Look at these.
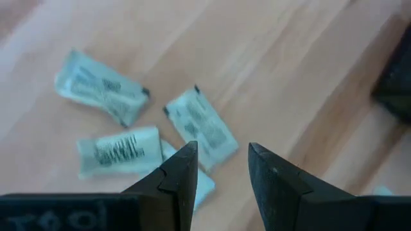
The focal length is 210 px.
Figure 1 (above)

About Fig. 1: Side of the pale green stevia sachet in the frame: left.
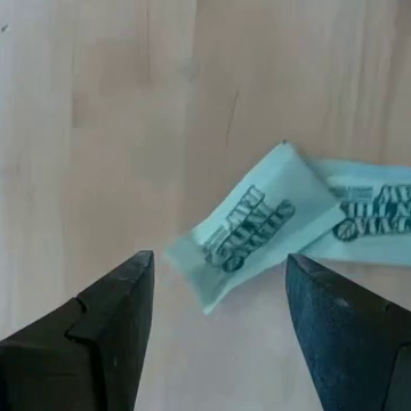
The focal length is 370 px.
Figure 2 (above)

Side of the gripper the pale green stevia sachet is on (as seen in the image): right
